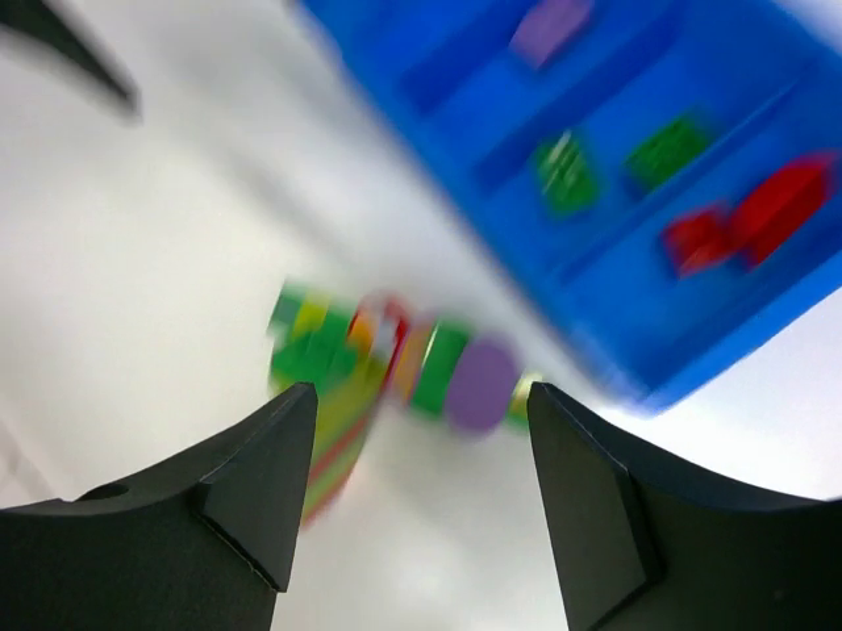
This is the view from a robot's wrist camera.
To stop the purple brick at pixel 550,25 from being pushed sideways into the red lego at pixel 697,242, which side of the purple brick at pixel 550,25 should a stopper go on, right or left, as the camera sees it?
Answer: Right.
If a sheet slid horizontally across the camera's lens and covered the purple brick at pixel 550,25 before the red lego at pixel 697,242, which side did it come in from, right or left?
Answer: Left.
